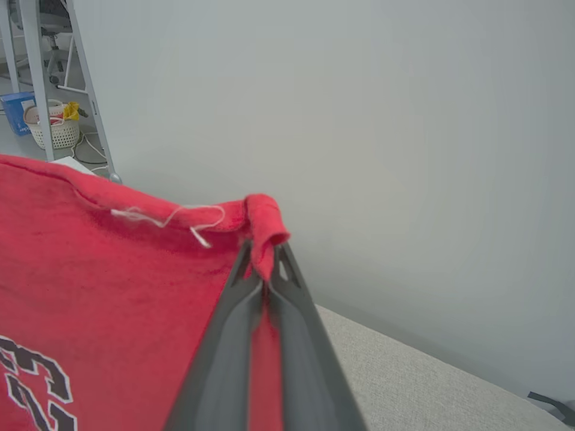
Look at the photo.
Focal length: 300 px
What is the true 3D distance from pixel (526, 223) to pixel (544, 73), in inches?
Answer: I'd say 7.5in.
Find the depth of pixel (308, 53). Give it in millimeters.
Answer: It's about 427mm away.
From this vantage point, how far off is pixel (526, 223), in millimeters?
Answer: Maybe 421mm.
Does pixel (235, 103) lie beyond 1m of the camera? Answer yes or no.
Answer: no
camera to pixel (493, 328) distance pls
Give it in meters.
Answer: It's about 0.527m away.
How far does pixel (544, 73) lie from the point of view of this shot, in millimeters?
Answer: 333mm, roughly.
